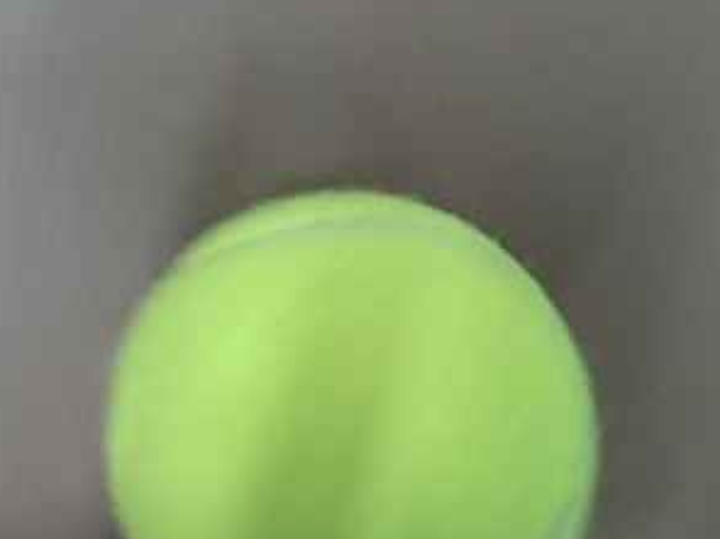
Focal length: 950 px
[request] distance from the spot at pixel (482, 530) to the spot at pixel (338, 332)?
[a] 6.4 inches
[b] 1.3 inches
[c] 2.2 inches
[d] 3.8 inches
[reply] b
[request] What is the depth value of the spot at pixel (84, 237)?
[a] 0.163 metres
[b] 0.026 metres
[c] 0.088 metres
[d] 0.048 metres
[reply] a
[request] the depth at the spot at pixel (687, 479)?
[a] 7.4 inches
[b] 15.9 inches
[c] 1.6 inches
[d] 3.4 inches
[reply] a
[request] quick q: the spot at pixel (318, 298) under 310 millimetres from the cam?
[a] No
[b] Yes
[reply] b
